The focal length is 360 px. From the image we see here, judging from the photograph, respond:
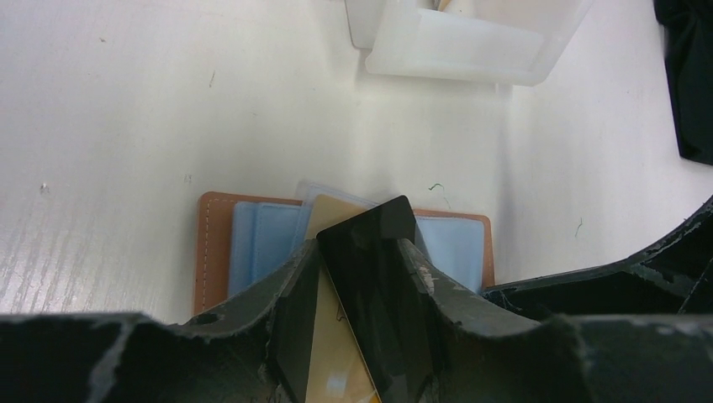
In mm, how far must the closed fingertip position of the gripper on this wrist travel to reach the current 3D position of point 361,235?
10

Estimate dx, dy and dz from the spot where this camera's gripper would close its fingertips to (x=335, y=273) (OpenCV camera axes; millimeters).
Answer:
(-9, 11, 1)

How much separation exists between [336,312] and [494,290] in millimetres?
89

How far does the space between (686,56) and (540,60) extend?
298 mm

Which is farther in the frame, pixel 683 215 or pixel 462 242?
pixel 683 215

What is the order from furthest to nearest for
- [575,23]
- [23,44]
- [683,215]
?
[683,215]
[575,23]
[23,44]

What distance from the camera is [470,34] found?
16.8 cm

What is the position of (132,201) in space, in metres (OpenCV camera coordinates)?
(-0.083, 0.000, 0.130)

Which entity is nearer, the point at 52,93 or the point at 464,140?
the point at 52,93

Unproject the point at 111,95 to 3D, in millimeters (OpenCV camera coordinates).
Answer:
(-92, -39, 132)

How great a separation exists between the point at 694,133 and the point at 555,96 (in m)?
0.217

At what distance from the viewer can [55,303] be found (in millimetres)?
116

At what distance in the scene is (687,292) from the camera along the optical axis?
0.121 metres

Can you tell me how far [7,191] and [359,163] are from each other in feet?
0.425

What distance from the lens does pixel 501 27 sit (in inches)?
6.92

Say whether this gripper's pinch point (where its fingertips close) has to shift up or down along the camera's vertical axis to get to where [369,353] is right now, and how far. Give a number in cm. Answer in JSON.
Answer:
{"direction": "down", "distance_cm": 4.5}

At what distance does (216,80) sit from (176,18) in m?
0.028

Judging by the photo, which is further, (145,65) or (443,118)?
(443,118)

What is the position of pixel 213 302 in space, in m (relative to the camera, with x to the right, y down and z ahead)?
(-0.056, 0.038, 0.137)

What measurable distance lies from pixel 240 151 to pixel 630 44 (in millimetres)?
383

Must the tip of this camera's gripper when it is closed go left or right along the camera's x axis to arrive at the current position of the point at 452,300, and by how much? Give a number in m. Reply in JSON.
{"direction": "right", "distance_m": 0.023}

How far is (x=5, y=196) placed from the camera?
0.114 m

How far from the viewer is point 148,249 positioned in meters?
0.131

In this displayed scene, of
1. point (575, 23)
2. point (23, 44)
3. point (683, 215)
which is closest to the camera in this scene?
point (23, 44)

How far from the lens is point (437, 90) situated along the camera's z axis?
0.693 feet

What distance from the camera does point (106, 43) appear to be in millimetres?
133

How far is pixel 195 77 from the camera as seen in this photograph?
147 millimetres
